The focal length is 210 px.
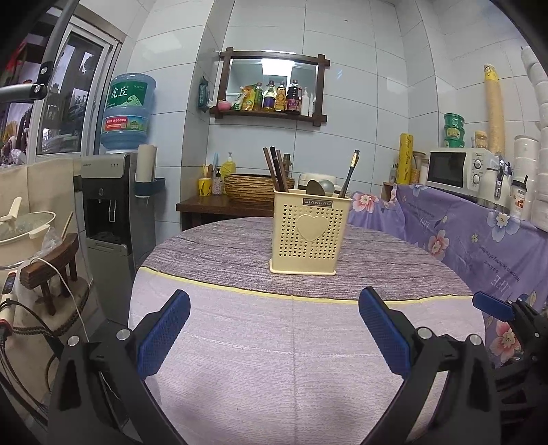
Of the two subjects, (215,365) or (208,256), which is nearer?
(215,365)

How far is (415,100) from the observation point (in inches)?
43.33

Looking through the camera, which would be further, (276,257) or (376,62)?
(376,62)

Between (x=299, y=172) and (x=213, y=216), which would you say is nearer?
(x=213, y=216)

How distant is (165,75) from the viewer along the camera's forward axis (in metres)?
0.805

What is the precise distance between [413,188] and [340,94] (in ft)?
2.687

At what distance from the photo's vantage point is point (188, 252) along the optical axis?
1.436ft

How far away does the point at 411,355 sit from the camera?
0.055m

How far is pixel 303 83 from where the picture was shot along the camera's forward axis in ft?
3.954

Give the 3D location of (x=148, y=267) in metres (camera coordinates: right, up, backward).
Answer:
(-0.247, -0.075, -0.354)

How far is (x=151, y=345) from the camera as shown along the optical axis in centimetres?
6.4

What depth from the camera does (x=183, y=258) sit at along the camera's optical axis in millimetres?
410

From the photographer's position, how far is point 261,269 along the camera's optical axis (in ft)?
1.347

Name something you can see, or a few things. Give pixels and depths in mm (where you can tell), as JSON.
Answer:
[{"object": "cream perforated utensil holder", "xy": [306, 233], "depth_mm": 376}, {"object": "round table", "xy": [240, 342], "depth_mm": 222}, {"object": "water dispenser", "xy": [116, 192]}, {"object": "microwave", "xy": [456, 169]}, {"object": "woven basket", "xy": [253, 188], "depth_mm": 982}, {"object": "purple floral cloth", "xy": [480, 240]}]

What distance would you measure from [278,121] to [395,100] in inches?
38.09

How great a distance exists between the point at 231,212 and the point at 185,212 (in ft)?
0.948

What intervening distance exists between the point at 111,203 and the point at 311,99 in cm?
133.9

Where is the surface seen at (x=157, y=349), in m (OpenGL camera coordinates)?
(-0.049, -0.050, -0.068)
